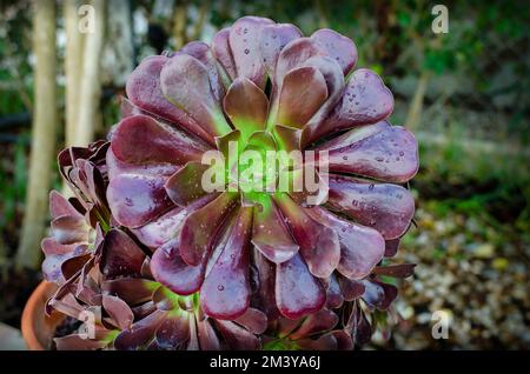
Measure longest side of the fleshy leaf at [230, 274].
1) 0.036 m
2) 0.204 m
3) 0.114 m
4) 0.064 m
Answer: 4
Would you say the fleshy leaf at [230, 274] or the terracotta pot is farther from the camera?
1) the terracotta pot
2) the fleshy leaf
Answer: 1
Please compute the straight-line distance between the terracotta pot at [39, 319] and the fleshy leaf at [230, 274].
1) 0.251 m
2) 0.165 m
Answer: 1
